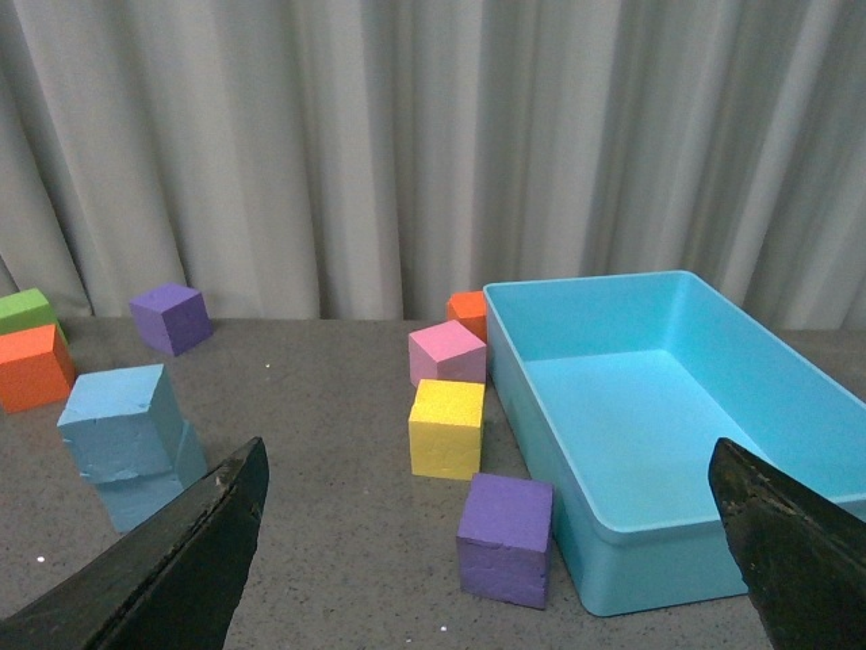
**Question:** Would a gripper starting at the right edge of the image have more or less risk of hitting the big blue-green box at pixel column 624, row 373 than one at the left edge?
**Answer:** More

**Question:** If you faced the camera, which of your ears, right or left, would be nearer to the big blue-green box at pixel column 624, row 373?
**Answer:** Left

